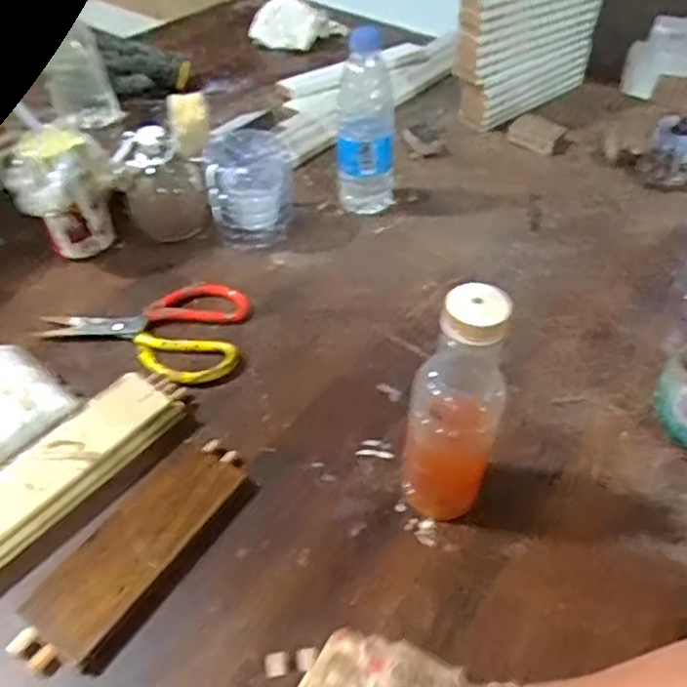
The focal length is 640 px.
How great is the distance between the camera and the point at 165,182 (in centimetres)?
71.2

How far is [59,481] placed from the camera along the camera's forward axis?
1.636 feet

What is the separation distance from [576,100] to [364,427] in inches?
27.09

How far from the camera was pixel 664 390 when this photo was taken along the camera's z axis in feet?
1.81

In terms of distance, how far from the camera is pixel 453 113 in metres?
0.96

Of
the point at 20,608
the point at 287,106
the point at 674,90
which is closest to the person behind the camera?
the point at 20,608

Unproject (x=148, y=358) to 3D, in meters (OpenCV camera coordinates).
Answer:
(-0.186, 0.014, 0.610)

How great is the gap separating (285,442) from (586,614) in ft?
0.89

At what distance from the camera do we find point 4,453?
19.93 inches

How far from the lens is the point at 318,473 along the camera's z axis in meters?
0.54

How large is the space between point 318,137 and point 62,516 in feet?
2.06

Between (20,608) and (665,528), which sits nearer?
(20,608)

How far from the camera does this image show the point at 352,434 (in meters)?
0.57

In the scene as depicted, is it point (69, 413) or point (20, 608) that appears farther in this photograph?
point (69, 413)

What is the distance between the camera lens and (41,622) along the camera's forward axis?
43.8cm

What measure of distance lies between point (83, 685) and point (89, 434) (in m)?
0.18

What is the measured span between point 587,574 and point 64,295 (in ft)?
1.85

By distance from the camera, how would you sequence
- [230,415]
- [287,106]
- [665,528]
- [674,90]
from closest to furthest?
[665,528]
[230,415]
[287,106]
[674,90]

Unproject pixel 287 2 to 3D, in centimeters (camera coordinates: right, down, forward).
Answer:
(-9.9, -60.2, 112.9)

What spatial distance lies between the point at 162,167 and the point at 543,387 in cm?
46.5

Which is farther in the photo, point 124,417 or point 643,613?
point 124,417

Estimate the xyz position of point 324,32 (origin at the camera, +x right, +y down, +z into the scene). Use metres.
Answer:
(-0.034, -0.554, 1.141)

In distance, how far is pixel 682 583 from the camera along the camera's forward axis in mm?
482
